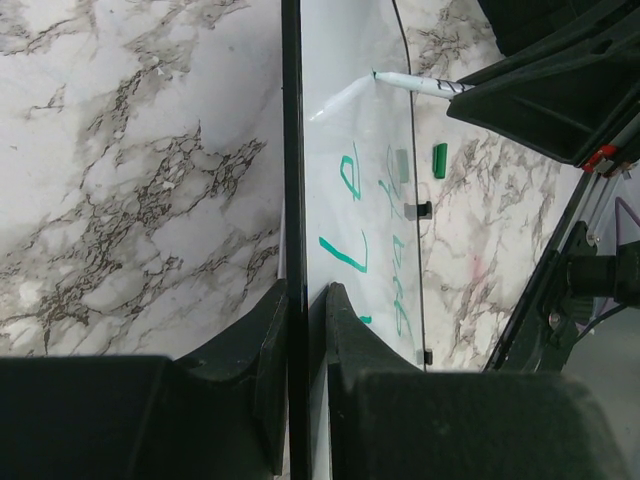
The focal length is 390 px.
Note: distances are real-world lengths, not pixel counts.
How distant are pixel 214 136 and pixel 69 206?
0.116 m

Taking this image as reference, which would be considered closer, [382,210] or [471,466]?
[471,466]

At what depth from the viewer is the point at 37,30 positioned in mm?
252

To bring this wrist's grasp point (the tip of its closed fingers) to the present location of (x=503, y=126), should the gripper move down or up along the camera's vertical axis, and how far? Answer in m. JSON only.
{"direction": "up", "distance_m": 0.091}

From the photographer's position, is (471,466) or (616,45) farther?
(616,45)

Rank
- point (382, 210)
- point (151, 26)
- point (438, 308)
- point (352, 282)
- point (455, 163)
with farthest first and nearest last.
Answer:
point (455, 163), point (438, 308), point (151, 26), point (382, 210), point (352, 282)

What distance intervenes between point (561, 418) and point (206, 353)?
0.216 feet

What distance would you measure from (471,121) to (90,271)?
0.266 metres

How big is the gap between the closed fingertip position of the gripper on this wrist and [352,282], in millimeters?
33

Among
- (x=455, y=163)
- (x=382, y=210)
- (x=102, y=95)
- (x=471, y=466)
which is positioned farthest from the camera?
(x=455, y=163)

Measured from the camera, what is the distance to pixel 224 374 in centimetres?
6.5

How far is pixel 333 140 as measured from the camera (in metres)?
0.161

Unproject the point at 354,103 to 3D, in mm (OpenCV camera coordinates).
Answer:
(16, -71, 196)

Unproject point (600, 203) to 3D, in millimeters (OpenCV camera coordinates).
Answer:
(496, -74, 692)

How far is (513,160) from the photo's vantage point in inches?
21.71

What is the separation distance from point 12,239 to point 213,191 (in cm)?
13.3

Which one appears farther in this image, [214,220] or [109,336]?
[214,220]

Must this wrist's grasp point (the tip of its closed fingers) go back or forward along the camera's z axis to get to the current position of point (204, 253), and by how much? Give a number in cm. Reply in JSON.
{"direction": "forward", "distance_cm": 15.4}

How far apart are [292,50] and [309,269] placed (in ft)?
0.243

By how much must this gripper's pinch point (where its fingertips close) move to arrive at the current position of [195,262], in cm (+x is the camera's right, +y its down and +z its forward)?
(-9.1, -0.5, 15.0)

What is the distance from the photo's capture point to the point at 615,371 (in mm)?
676

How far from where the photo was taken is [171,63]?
0.297 metres

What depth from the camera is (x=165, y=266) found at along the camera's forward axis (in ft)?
0.941

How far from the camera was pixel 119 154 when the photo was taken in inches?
10.79

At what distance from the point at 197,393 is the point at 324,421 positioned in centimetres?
9.2

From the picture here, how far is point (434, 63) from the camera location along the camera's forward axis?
0.468 metres

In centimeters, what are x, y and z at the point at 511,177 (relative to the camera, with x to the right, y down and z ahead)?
(26.5, -9.4, 54.6)
